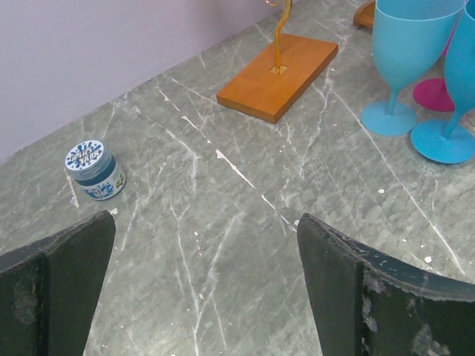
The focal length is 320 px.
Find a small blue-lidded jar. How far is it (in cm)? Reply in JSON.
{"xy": [95, 170], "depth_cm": 44.0}
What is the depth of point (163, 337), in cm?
34.3
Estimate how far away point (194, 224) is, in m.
0.42
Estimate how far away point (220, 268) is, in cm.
37.9
